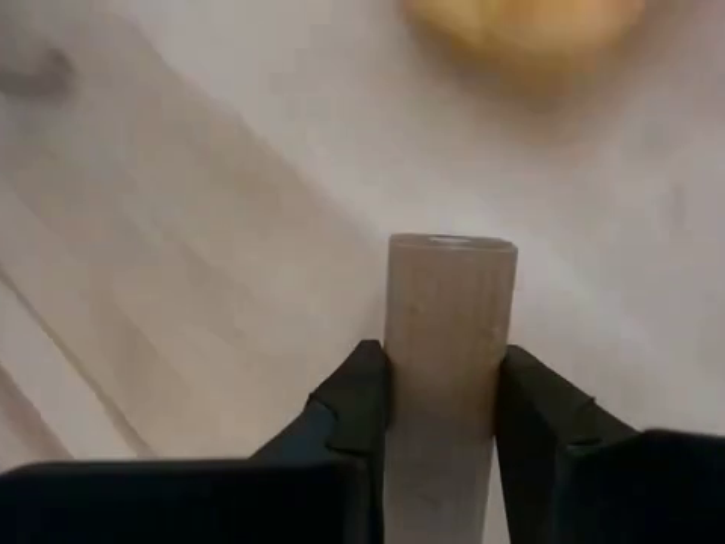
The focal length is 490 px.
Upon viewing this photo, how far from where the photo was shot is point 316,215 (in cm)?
27.8

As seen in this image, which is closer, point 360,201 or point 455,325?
point 455,325

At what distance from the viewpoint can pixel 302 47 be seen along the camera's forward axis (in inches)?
11.55

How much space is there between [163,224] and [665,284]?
0.926 feet

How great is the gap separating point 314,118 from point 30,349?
9.81 inches

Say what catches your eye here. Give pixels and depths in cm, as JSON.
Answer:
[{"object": "tan wooden block", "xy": [450, 340], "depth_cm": 9.5}]

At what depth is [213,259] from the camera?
0.976 ft

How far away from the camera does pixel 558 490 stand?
65mm

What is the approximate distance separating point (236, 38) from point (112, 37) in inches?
3.99

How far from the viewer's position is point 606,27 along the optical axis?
0.772 ft

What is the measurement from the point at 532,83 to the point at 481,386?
203 millimetres

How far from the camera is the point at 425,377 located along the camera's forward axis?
0.318ft

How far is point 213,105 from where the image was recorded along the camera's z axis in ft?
1.017

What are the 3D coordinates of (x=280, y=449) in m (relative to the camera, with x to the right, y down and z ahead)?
(-0.010, 0.022, 0.062)

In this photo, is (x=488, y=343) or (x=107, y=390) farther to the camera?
(x=107, y=390)

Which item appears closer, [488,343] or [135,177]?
[488,343]

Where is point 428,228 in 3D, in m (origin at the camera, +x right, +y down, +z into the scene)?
(0.035, -0.023, 0.256)

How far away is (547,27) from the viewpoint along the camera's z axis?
24.4 cm
